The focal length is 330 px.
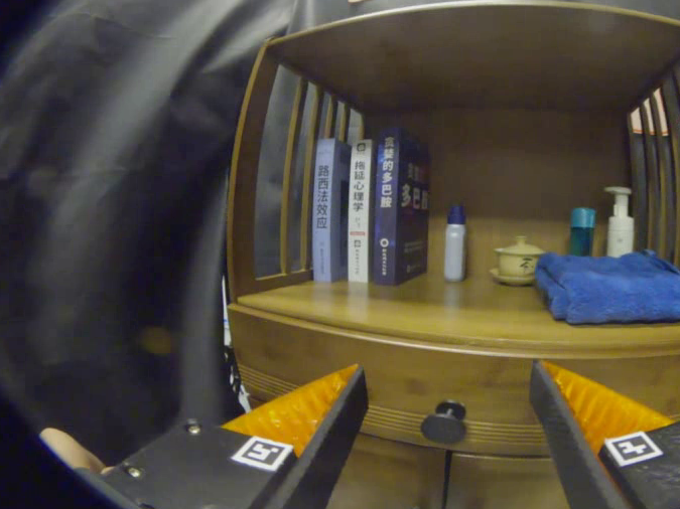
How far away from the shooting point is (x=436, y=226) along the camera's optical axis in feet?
1.981

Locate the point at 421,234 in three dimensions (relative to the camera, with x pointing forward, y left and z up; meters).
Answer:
(0.566, -0.142, 0.040)

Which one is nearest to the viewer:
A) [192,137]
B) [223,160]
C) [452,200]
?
[452,200]

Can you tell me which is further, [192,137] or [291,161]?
[192,137]

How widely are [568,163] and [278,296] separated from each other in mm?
546

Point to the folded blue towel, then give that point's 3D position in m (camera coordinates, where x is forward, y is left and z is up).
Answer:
(621, 288), at (0.221, -0.253, -0.040)

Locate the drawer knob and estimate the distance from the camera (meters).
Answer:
(444, 422), 0.212 meters

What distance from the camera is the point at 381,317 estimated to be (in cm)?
32.7

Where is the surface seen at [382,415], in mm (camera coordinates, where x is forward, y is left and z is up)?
(282, -28, -178)

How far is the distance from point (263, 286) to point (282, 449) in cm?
36.0

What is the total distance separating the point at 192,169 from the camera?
68.0 centimetres

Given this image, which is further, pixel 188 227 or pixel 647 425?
pixel 188 227

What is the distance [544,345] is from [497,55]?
41.5cm

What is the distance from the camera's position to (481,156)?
1.807 feet

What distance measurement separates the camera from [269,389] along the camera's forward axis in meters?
0.354

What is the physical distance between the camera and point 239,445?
81 mm

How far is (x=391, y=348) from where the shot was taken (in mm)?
272

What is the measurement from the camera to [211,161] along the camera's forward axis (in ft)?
2.343

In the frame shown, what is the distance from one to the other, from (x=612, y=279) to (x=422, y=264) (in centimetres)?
36.0
